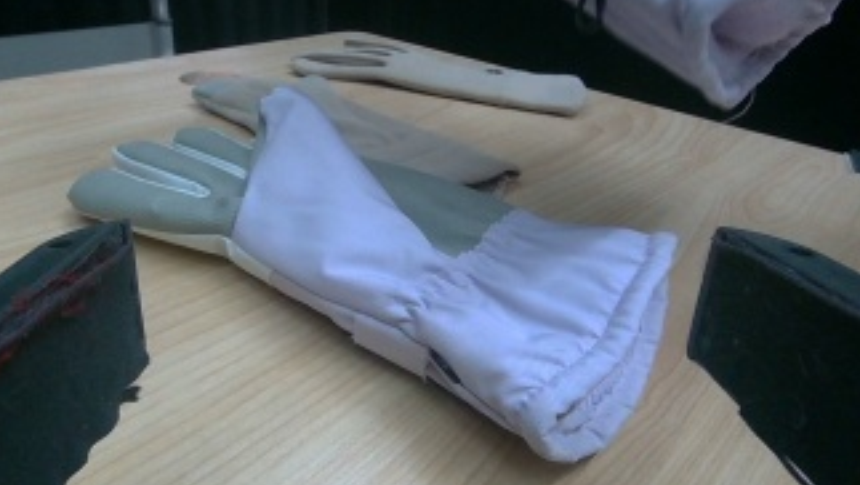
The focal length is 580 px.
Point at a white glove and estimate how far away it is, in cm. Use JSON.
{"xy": [509, 302], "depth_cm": 18.6}
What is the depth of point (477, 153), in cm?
35.2
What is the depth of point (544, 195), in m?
0.313
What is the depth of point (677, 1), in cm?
19.9
